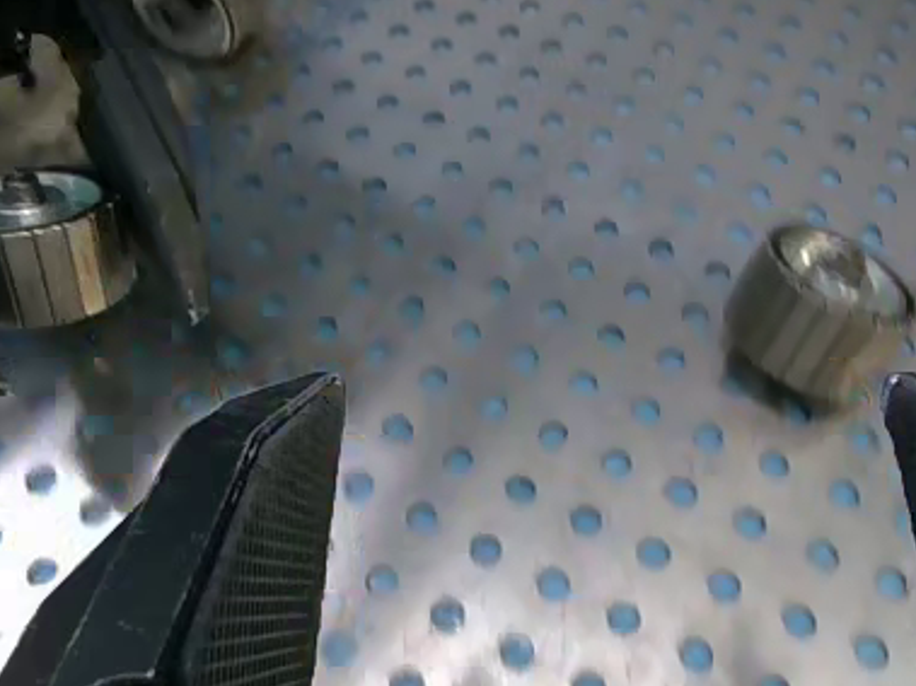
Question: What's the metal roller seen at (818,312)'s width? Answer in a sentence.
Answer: Width-wise, the metal roller seen at (818,312) comes in at 4.0 centimeters.

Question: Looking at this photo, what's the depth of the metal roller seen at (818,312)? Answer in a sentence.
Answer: The camera is separated from the metal roller seen at (818,312) by 21.5 centimeters.

